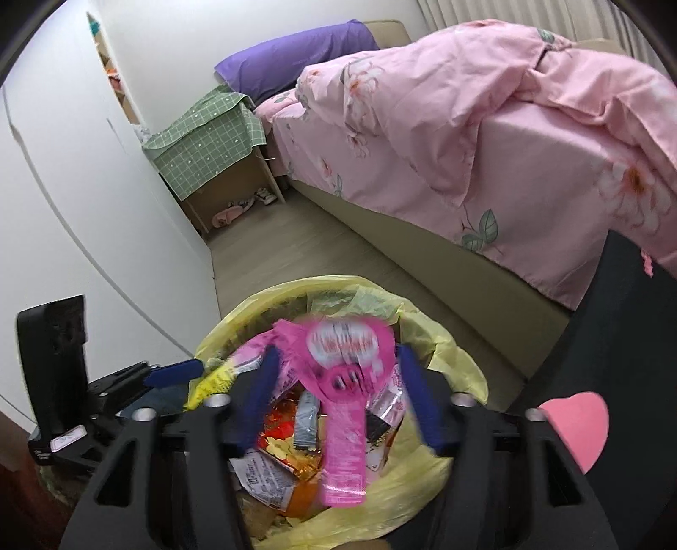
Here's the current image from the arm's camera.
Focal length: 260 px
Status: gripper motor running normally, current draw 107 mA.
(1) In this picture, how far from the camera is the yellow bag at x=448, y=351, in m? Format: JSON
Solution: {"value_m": 0.154}
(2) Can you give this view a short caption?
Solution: Gripper over a lined bin in a bedroom
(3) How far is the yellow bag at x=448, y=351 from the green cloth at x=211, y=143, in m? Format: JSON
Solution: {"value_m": 1.494}
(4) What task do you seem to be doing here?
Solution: Putting a pink wrapper in the trash
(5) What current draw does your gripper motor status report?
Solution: 107 mA
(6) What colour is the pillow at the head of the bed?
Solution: Purple
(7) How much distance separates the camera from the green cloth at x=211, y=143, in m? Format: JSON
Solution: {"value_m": 1.151}
